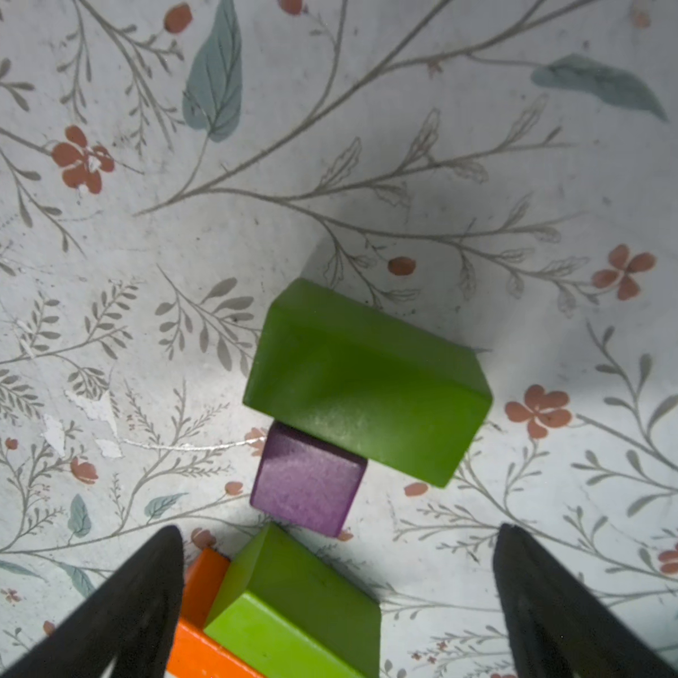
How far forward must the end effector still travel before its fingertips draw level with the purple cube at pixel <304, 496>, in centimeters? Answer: 1.8cm
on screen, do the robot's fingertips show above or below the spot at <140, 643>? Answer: Above
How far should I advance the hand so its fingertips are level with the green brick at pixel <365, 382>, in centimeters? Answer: 1.9cm
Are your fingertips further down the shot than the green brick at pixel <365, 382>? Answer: Yes
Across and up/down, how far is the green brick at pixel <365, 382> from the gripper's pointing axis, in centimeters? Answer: Right: 0.4cm, then up: 3.4cm
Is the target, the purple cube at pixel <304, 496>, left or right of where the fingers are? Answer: Left
